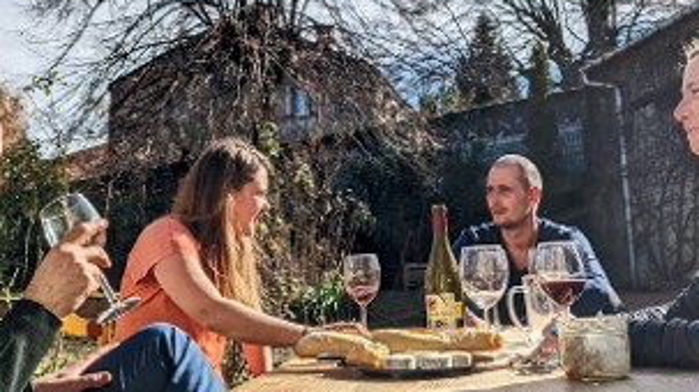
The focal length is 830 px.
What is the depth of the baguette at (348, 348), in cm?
193.7
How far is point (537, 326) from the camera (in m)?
1.92
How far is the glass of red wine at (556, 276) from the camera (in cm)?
186.0
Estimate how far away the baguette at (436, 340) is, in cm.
206.4
